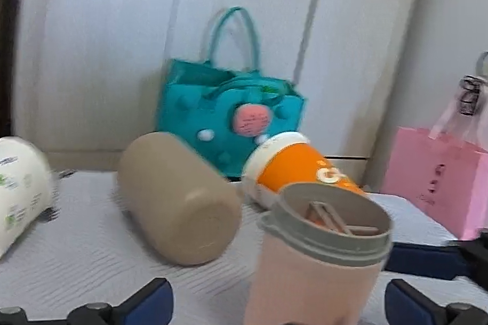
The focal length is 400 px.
If something moved straight from the lens to each object at the same pace, which trip, to the orange cup at pixel [286, 159] or the pink tumbler, would be quicker?
1: the orange cup 2: the pink tumbler
-> 2
To tow the pink tumbler toward the nearer side edge of the picture, do you pull it right?
1: no 2: yes
-> 2
Would the pink tumbler have to move rightward in the image to sit directly above or below the beige cup at pixel [185, 207]?
1: no 2: yes
-> 1
A cursor meant for the orange cup at pixel [286, 159] was placed on the beige cup at pixel [185, 207] by mistake. Which direction, as seen in this photo, corrects it: right or left?
1: right 2: left
-> 1
Suppose the image is a map with north at the top. Is the orange cup at pixel [286, 159] north of the pink tumbler?
1: no 2: yes
-> 2
If a sonar at the camera pinged, whose echo would come back first, the orange cup at pixel [286, 159] or the pink tumbler?
1: the pink tumbler 2: the orange cup
-> 1
